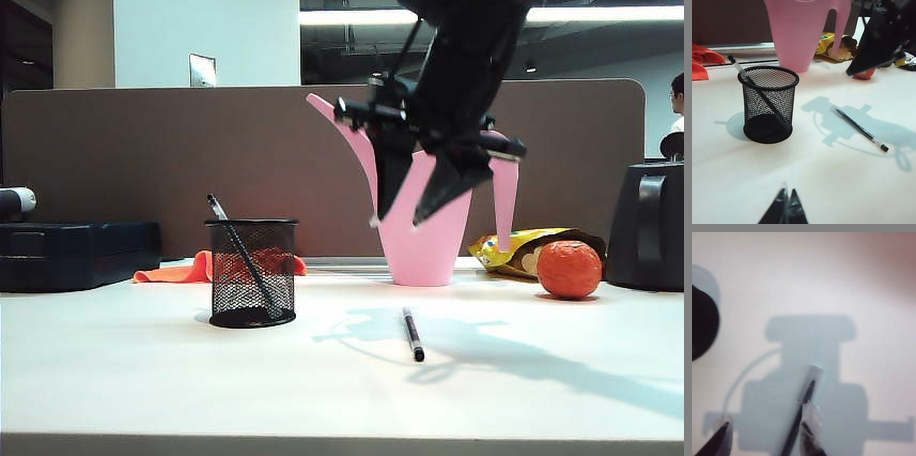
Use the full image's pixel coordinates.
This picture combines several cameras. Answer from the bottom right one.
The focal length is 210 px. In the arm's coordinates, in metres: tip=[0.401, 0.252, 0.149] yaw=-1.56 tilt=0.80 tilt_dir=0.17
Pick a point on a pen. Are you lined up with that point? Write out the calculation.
Pen: at (795, 424)
Spot straight below the gripper: (795, 410)
Error right in the image ≈ 0.000 m
Error up in the image ≈ -0.013 m
Image right, in the arm's axes = (cos(yaw), sin(yaw)) = (cos(-1.56), sin(-1.56)) = (0.011, -1.000)
Image up, in the arm's axes = (-sin(yaw), cos(yaw)) = (1.000, 0.011)
Move = error right × image right + error up × image up = 0.000 × (0.011, -1.000) + (-0.013) × (1.000, 0.011) = (-0.013, 0.000) m
Target = tip + move = (0.401, 0.252) + (-0.013, 0.000) = (0.388, 0.252) m
Distance to move = √((-0.013)² + 0.000²) = 0.013 m
Lined up (within 0.02 m)? 0.013 < 0.02, so yes
